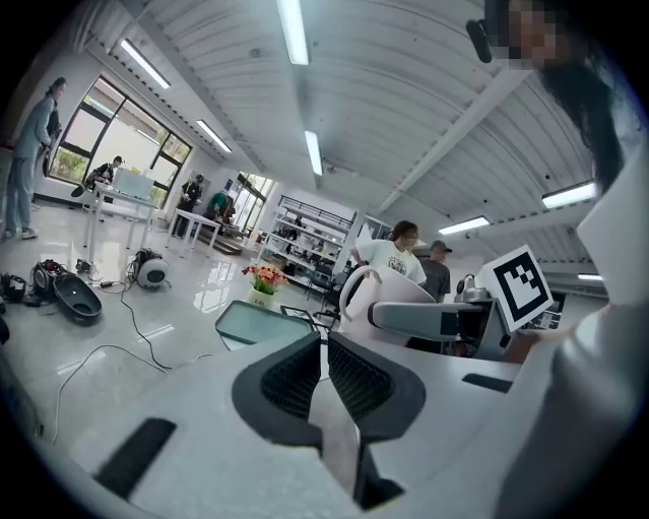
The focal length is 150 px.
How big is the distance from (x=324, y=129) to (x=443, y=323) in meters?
2.898

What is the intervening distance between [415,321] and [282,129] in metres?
3.418

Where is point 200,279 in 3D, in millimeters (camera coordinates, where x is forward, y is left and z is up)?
(1898, 1819, -304)

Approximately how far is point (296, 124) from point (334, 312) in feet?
10.899

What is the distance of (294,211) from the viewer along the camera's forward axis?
13.223ft

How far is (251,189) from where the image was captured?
4763 millimetres

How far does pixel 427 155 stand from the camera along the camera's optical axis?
5.449 feet

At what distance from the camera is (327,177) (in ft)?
11.742

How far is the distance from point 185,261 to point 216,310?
1.485 metres

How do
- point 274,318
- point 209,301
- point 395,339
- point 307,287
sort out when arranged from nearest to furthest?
point 395,339 → point 274,318 → point 209,301 → point 307,287

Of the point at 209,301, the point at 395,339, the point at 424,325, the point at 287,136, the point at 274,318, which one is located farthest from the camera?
the point at 287,136

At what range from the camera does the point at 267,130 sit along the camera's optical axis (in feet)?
7.910

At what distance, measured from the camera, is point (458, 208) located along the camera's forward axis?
7.815ft

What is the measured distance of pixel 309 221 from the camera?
4077mm

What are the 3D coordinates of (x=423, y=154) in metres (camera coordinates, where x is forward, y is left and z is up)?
(1.732, -1.423, 1.512)

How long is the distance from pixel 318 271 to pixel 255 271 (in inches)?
114.09

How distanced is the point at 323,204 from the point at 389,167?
2773mm

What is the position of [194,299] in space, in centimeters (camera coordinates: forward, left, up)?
(141.8, 147.6, -45.5)

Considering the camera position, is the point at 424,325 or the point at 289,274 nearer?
the point at 424,325

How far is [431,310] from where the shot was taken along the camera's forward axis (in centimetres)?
10.8

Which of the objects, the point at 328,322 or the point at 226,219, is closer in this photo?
the point at 328,322

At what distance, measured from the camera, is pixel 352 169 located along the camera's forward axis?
287.6 centimetres

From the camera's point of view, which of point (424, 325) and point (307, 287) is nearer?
point (424, 325)
